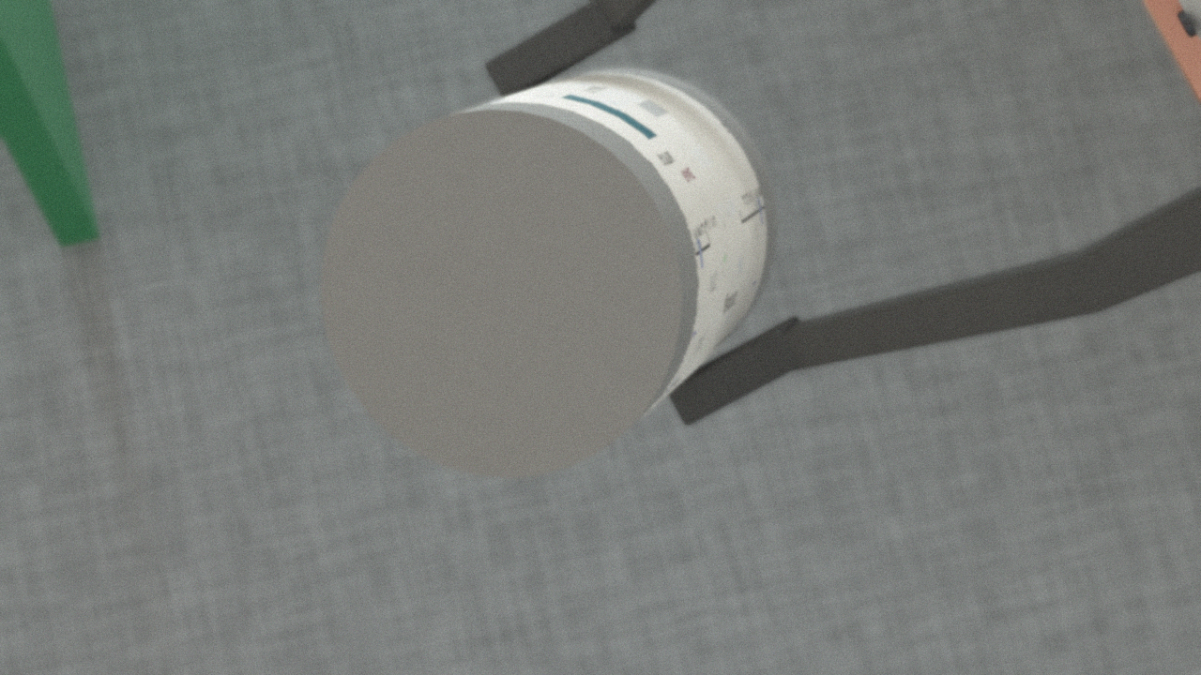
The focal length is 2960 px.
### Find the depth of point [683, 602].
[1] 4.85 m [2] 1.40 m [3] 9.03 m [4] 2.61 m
[2] 1.40 m

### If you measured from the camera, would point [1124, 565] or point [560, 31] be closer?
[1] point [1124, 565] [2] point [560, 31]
[2] point [560, 31]

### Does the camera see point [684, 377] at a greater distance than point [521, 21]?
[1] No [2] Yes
[1] No

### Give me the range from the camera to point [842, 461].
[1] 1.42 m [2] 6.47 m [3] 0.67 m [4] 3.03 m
[1] 1.42 m

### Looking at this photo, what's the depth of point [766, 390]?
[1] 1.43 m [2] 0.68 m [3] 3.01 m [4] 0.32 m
[1] 1.43 m

